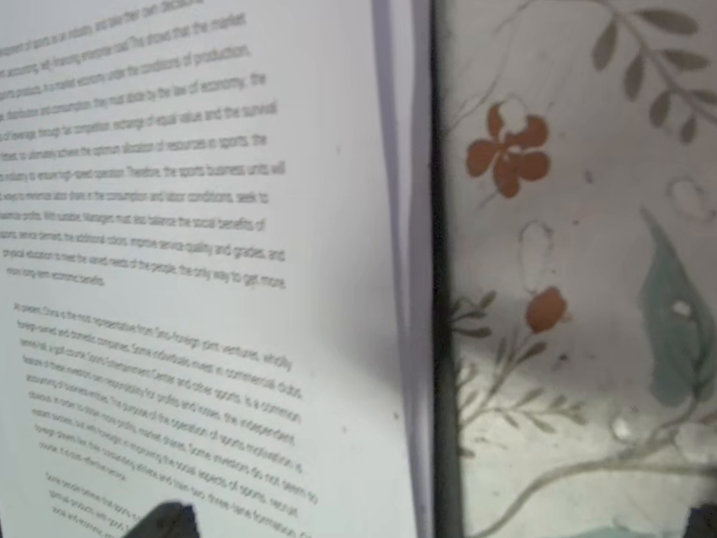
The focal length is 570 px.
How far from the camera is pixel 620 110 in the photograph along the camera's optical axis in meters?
0.087

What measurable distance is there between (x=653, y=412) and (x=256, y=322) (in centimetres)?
9.7

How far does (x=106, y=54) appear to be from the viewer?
0.164 m

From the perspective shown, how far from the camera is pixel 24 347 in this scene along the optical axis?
0.235 m

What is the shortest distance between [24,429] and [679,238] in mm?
252

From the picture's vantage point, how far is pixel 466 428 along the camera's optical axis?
0.122m

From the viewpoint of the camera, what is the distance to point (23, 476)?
0.260m

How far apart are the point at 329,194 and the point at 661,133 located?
0.069m

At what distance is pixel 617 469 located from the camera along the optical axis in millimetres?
102

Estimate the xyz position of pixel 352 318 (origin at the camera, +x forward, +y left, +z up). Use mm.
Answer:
(132, 0, -10)

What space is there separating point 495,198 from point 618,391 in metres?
0.040

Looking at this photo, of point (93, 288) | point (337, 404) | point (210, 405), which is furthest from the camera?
point (93, 288)

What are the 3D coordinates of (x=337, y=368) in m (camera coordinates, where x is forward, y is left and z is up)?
(0.138, 0.004, -0.021)

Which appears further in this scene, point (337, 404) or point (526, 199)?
point (337, 404)

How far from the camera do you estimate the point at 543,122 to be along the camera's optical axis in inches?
3.77

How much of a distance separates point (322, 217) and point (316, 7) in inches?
1.66

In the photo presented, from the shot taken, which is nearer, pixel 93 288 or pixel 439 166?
pixel 439 166

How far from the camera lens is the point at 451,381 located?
0.121 m

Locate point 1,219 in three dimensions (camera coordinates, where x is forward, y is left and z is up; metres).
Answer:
(0.224, 0.126, 0.018)

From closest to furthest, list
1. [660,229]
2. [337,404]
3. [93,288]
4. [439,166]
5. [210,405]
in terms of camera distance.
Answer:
[660,229], [439,166], [337,404], [210,405], [93,288]

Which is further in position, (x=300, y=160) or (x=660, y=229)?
(x=300, y=160)

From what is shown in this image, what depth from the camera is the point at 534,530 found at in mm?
117
